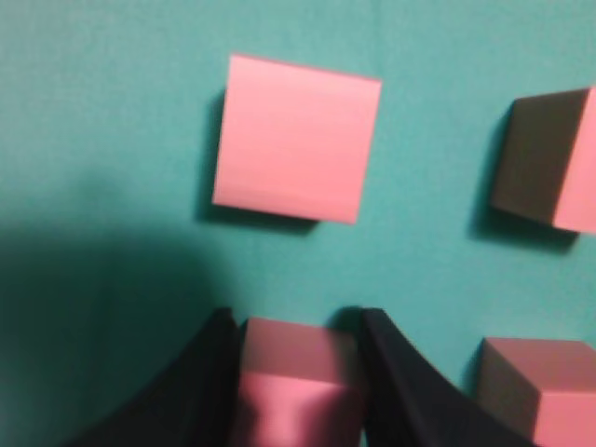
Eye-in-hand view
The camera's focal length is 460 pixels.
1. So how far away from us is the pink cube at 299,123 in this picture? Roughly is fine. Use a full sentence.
The range from the camera to the pink cube at 299,123 is 9 cm.
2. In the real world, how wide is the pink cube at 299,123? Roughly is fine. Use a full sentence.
The real-world width of the pink cube at 299,123 is close to 3 cm.
